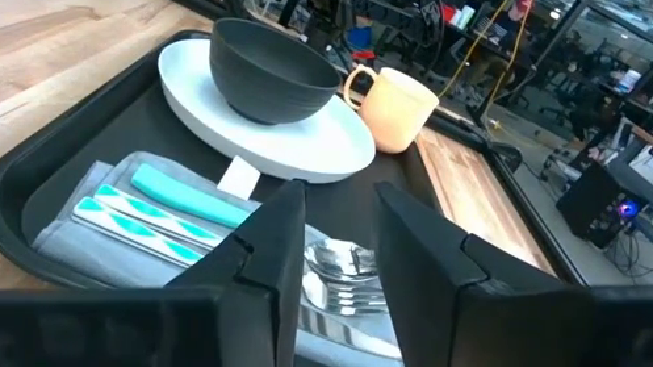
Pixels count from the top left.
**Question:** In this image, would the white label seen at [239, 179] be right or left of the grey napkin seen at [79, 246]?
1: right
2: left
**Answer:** 1

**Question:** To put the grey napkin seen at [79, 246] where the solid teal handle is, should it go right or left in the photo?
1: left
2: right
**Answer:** 2

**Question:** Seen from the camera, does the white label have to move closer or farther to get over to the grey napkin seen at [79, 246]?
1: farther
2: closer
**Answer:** 2

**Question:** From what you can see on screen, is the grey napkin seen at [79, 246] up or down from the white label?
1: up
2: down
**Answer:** 2

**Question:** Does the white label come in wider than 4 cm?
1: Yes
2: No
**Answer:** 2

